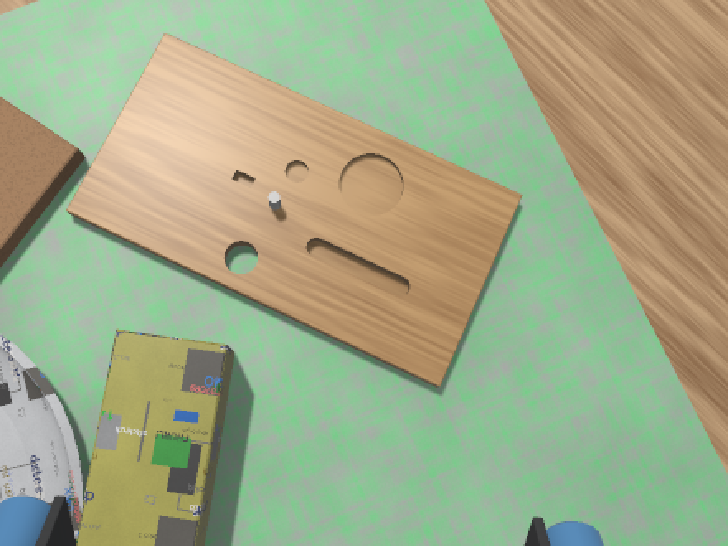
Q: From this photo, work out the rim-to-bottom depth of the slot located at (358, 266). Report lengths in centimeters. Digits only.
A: 0.7
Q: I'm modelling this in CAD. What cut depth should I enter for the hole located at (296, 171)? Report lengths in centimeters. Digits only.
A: 0.4
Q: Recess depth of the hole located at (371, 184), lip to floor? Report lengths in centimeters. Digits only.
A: 0.4
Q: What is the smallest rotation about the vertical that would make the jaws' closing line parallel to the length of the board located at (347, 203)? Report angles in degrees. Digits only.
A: 23
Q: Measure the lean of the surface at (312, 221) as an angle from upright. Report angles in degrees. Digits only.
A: 90
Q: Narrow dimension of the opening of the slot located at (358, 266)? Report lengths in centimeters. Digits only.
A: 0.9
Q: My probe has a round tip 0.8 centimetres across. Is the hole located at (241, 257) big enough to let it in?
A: yes
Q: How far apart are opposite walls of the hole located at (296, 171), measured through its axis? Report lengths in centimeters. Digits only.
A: 1.1
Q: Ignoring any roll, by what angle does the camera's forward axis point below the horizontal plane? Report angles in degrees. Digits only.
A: 78
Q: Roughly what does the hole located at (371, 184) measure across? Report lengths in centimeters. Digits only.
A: 3.0
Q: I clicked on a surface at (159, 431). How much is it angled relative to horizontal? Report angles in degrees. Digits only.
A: 0
